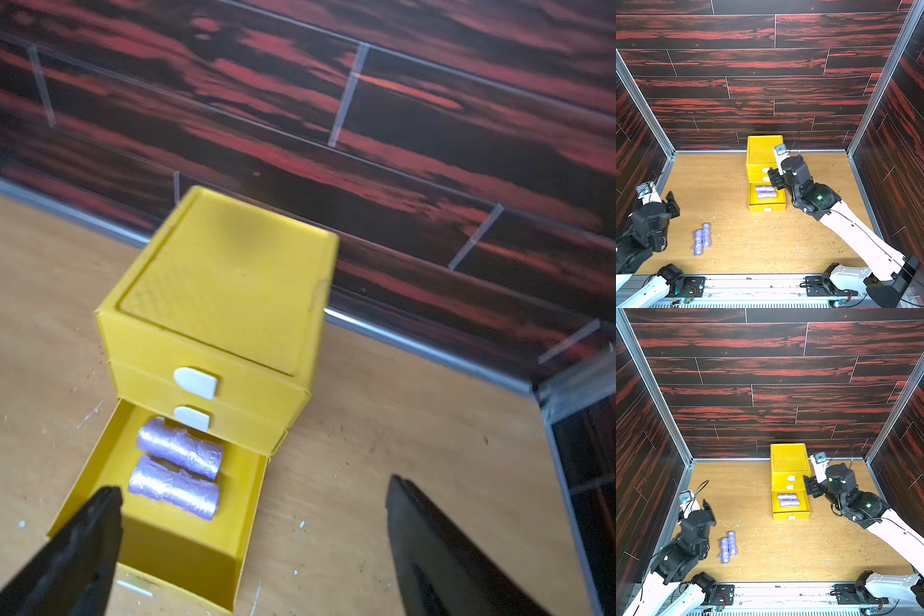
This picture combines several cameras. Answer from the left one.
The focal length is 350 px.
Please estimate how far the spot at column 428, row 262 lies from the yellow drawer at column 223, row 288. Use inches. Roughly 14.3 inches
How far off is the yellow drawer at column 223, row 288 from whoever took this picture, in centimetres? Roughly 31.6 centimetres
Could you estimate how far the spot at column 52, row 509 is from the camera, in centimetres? Roughly 33.9 centimetres
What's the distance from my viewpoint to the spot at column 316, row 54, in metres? Roughly 0.400 metres
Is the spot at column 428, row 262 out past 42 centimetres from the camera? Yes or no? Yes
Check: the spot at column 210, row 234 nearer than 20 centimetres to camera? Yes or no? No
